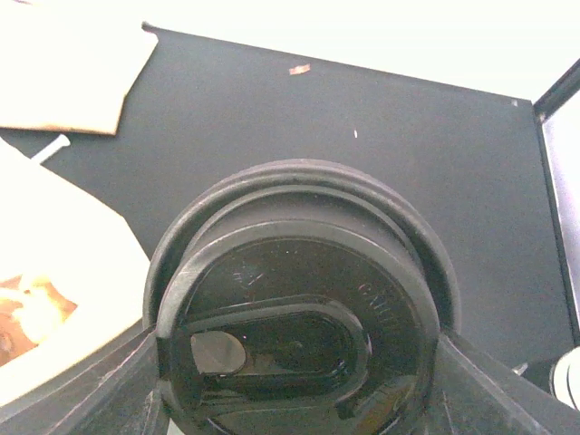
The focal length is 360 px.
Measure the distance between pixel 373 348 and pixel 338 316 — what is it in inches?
0.52

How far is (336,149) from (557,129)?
41.5 centimetres

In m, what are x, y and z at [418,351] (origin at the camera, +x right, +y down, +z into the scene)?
(0.031, 0.031, 0.083)

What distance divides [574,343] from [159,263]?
562 millimetres

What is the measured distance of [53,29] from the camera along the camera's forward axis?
0.59m

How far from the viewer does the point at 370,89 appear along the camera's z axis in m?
0.62

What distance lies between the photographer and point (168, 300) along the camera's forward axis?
81 mm

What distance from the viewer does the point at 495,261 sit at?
49.5 centimetres

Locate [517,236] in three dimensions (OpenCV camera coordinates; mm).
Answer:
(339, 27, 514)

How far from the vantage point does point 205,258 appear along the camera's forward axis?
0.258 ft

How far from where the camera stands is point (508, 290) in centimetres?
47.8

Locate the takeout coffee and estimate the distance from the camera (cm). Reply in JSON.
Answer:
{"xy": [299, 272], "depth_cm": 8.2}

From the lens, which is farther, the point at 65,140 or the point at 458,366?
the point at 65,140

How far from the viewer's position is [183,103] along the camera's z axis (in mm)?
574

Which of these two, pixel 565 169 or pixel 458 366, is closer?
pixel 458 366

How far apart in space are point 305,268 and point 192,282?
0.085 ft

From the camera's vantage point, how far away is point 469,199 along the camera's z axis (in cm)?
53.6

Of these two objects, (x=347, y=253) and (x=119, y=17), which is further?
(x=119, y=17)
